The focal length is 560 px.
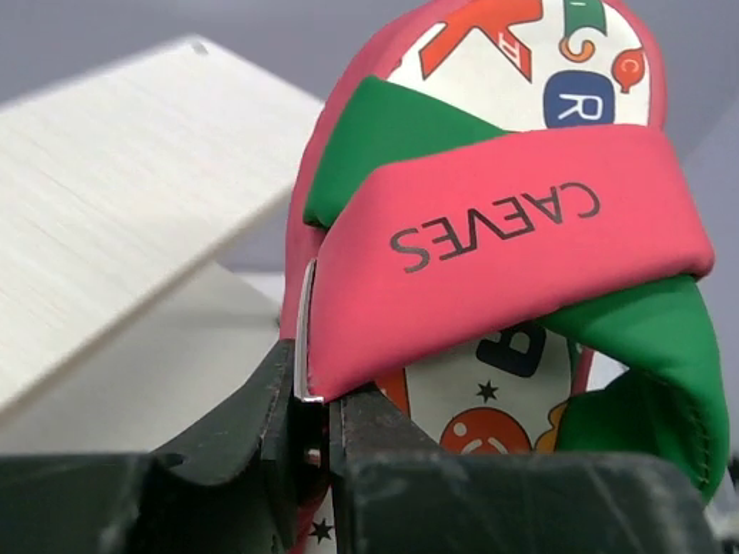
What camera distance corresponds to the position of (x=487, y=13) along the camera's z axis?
15.7cm

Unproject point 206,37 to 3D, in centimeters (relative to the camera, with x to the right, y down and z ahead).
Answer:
(-16.3, -23.8, 55.2)

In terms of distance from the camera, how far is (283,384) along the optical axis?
4.20 inches

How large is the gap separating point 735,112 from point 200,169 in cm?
73.6

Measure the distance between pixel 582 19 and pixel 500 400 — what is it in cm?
10.7

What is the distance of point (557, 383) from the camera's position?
0.497 feet

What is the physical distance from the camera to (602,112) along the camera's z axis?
15.1cm

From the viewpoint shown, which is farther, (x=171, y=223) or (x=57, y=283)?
(x=171, y=223)

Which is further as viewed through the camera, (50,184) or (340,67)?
(340,67)

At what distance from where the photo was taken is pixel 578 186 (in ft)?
0.390

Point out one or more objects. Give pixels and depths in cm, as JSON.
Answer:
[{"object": "top board", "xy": [37, 254], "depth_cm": 30.4}, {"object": "flip-flop", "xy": [508, 226], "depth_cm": 11.5}]

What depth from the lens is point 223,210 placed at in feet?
1.218

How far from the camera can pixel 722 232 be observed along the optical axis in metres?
0.792

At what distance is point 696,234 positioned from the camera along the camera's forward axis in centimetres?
11.7

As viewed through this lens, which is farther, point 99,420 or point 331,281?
point 99,420

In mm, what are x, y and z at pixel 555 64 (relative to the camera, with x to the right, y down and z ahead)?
(50, -58, 155)

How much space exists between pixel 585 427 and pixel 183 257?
25.6 cm

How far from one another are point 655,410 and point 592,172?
2.29 inches
